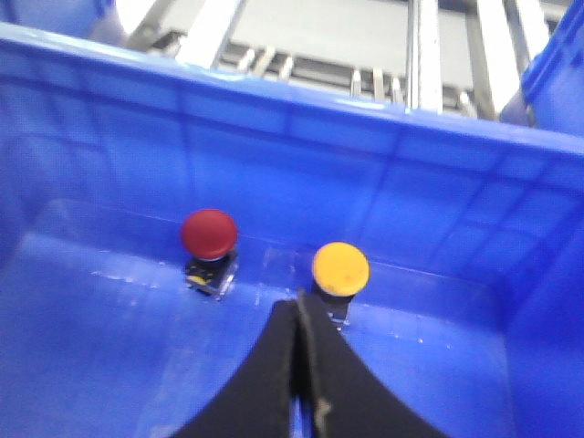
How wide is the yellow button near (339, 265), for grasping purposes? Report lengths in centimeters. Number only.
3.7

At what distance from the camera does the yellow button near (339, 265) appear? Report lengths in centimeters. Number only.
29.2

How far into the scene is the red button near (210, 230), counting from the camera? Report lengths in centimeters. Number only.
29.6

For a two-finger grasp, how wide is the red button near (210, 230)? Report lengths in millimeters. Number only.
36

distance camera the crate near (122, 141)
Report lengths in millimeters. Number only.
310

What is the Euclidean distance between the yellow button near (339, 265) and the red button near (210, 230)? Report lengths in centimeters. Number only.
8.9

